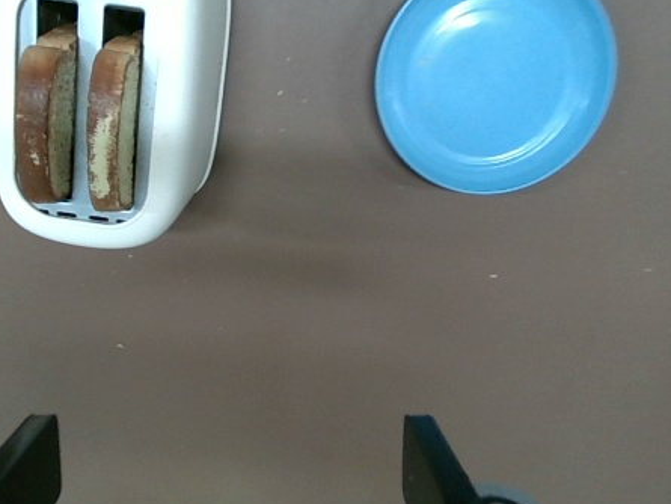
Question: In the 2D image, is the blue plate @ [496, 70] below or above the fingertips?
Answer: Above

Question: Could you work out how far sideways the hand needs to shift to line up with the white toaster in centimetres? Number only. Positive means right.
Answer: -4.3

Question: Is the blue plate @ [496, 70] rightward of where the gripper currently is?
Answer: Yes

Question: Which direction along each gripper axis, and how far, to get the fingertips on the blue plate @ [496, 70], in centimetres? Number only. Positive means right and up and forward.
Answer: 20.4, 14.8, 34.9

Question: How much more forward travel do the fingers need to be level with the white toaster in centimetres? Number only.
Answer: 20.4

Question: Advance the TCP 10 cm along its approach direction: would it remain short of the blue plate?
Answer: Yes

